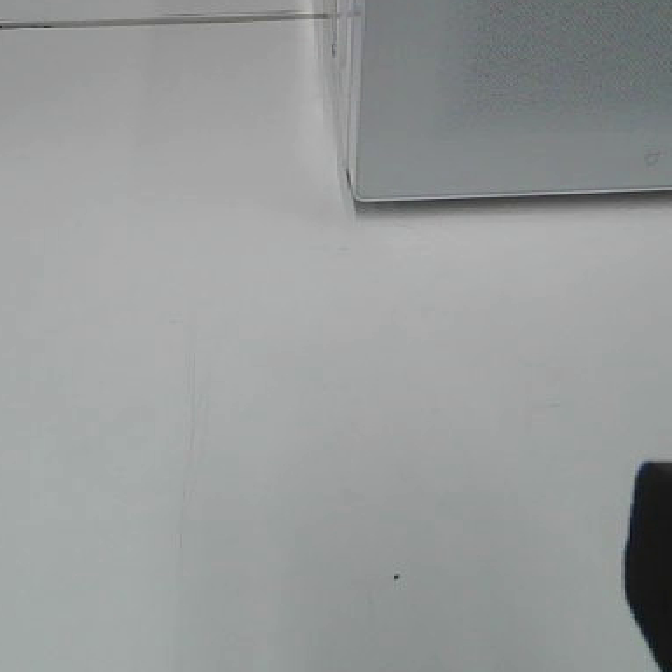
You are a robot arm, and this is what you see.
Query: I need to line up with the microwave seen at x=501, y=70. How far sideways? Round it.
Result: right 5 in
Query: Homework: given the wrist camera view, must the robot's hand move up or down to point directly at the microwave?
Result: up
